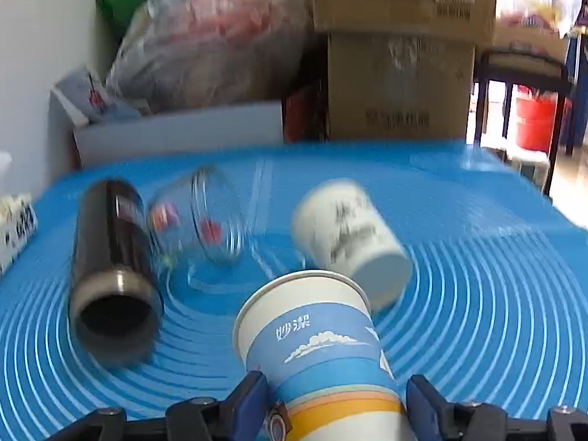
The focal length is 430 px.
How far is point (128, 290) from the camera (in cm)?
24.0
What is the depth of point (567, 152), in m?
2.183
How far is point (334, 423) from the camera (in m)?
0.122
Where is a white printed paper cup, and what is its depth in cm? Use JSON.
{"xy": [338, 430], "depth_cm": 12.0}
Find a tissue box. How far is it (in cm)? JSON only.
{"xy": [3, 219], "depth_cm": 34.4}
